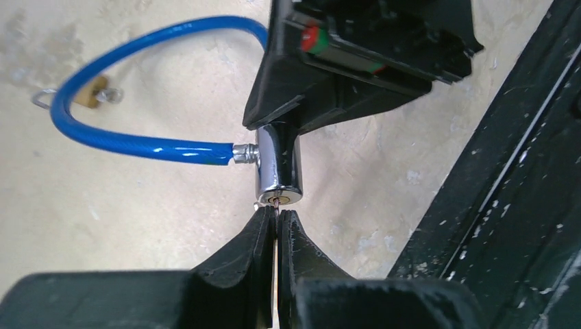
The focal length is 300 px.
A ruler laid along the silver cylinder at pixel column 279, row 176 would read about 0.042 meters.
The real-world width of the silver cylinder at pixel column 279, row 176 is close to 0.023 meters.
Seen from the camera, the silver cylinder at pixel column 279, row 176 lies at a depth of 0.149 meters.
